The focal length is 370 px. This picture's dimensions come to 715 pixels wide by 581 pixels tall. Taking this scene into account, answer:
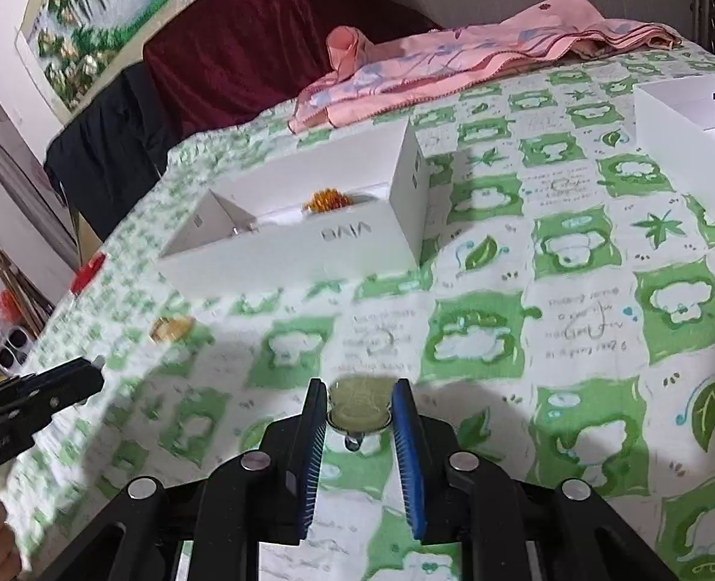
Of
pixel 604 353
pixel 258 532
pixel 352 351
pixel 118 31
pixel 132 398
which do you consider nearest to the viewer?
pixel 258 532

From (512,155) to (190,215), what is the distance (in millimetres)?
252

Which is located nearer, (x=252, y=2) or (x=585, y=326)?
(x=585, y=326)

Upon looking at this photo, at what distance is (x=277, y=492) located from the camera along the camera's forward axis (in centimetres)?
6.8

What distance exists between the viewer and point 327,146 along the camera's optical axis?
0.249 meters

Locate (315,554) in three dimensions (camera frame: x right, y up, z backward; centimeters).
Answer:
(-1.5, -9.6, -11.0)

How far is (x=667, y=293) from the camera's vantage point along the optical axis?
0.116 metres

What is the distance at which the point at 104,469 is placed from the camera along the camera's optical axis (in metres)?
0.181

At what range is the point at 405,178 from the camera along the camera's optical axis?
193mm

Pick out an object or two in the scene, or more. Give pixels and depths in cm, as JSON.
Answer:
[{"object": "white box", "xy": [301, 249], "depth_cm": 20.1}]

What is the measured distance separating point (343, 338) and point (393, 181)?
3.15 inches

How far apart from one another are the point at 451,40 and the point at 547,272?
593mm

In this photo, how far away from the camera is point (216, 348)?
0.217m

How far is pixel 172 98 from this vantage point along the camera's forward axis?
656mm

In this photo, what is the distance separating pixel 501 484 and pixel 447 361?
0.083m

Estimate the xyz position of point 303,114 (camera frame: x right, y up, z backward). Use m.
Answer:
(-0.073, 0.238, -0.459)

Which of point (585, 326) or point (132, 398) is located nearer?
point (585, 326)

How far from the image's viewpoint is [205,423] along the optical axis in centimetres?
17.7
